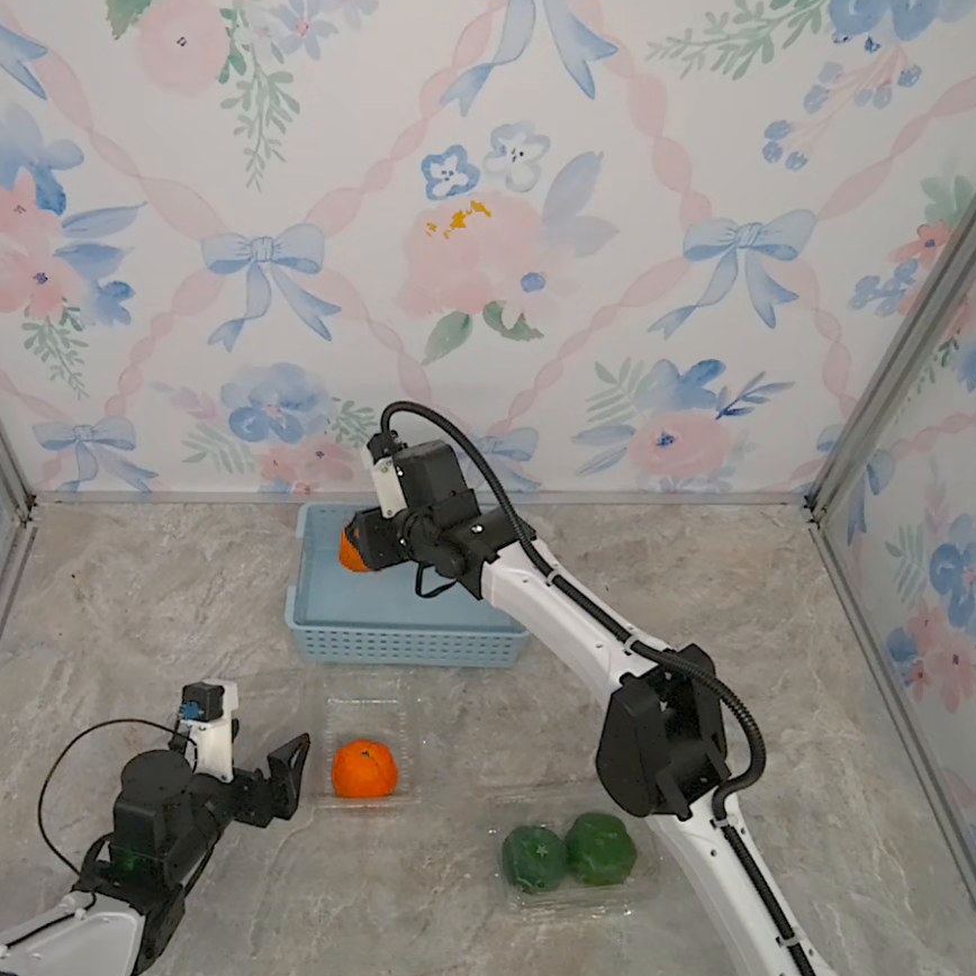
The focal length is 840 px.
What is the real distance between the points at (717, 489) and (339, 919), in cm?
84.2
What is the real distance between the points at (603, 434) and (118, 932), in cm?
89.5
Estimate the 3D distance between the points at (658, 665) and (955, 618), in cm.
57.7
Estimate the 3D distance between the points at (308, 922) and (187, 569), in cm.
50.7
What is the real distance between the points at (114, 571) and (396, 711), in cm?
44.0
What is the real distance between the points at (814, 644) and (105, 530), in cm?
96.8
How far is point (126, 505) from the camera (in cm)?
122.8
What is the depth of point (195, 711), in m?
0.758
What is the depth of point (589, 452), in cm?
120.8
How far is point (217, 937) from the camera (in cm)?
85.0
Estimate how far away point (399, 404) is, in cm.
82.9
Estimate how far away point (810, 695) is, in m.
1.026
